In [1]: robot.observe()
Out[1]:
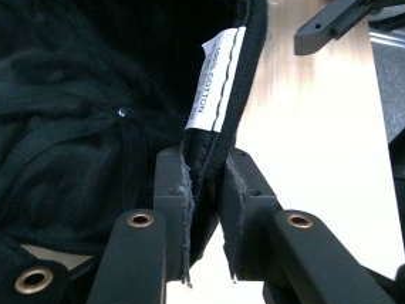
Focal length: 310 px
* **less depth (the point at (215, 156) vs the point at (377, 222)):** point at (215, 156)
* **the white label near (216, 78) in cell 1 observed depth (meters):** 0.097
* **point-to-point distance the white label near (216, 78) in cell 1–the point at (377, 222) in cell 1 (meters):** 0.159
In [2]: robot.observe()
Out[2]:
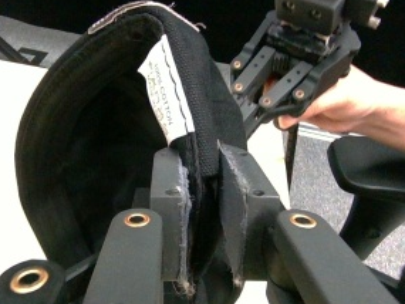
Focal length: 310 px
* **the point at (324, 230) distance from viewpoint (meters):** 0.069
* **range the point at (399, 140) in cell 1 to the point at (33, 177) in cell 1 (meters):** 0.471
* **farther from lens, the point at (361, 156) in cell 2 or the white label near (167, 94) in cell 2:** point at (361, 156) in cell 2
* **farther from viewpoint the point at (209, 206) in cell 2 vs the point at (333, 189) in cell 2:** point at (333, 189) in cell 2
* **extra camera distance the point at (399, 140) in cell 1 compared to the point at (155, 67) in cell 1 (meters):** 0.257
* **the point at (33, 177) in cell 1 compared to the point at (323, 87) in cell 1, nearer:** point at (33, 177) in cell 1
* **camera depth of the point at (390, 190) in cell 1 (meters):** 0.211
